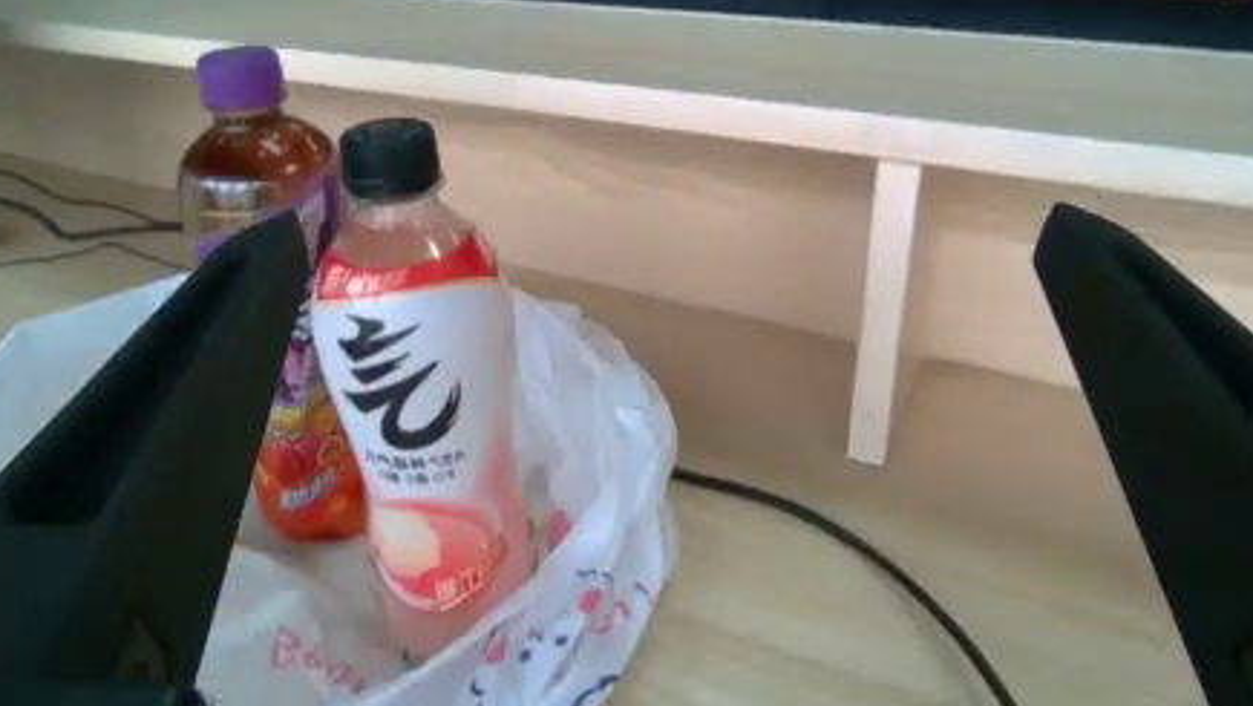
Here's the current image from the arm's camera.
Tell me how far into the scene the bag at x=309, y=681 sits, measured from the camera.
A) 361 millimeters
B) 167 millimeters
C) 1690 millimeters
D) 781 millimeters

A) 361 millimeters

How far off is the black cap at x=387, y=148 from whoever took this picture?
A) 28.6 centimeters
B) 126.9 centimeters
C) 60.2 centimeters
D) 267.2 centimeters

A) 28.6 centimeters

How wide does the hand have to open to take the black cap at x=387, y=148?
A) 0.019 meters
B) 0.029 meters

B) 0.029 meters

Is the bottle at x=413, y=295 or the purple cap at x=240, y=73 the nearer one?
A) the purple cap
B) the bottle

B) the bottle

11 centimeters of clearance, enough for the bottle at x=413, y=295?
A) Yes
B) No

A) Yes

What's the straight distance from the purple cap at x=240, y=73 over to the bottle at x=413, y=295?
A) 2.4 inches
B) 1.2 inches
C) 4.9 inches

C) 4.9 inches

